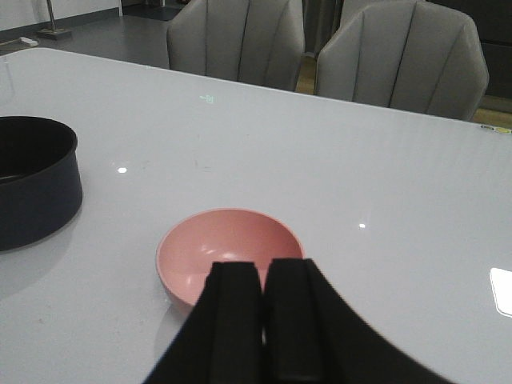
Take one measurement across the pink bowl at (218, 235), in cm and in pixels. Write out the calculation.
Real size ≈ 13.5 cm
Edges: (158, 269), (291, 232)
Size in the image = √((291 − 158)² + (269 − 232)²) = 138 px
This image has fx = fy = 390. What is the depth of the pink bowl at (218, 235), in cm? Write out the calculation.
Depth = focal length × real size ÷ size in the image = 390 × 13.5 ÷ 138 = 38.2 cm
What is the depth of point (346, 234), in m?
0.488
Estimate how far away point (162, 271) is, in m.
0.345
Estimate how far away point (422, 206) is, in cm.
55.4
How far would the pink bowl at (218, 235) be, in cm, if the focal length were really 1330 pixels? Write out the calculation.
Depth = focal length × real size ÷ size in the image = 1330 × 13.5 ÷ 138 = 130.1 cm
